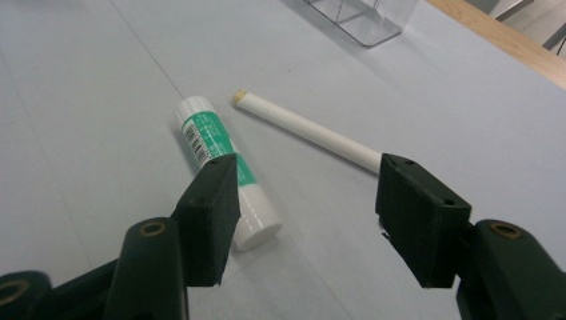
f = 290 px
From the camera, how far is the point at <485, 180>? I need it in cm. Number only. 20.4
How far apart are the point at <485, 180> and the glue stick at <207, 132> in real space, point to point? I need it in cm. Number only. 19.2
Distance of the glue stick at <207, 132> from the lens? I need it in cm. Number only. 16.7
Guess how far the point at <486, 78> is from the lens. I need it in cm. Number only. 26.7
